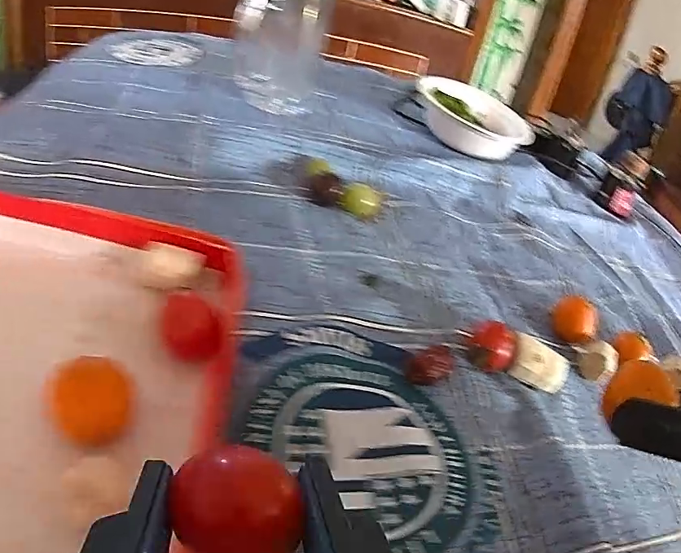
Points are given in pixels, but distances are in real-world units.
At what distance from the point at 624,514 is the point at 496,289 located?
0.612 feet

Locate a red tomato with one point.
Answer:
[236,513]

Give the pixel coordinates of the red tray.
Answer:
(214, 381)

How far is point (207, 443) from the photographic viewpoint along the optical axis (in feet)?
0.552

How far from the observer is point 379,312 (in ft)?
0.992

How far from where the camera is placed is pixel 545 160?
673 millimetres

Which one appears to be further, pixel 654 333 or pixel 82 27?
pixel 82 27

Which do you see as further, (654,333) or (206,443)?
(654,333)

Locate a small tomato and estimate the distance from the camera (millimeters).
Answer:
[191, 326], 216 millimeters

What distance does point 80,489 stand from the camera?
5.47 inches

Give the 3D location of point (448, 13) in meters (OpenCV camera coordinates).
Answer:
(0.304, -0.671, 1.143)

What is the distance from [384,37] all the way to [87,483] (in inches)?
49.33

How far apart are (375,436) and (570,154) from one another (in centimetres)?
58.1

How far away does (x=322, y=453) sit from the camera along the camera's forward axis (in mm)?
214

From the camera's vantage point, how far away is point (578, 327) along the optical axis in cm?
33.3

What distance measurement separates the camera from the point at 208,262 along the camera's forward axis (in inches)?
10.58

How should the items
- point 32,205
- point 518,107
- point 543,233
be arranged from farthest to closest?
1. point 518,107
2. point 543,233
3. point 32,205

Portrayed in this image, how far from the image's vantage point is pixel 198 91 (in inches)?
20.60

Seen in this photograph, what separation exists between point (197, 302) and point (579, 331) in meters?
0.265

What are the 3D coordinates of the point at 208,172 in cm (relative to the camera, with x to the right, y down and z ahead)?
(-9.9, -8.3, 37.5)
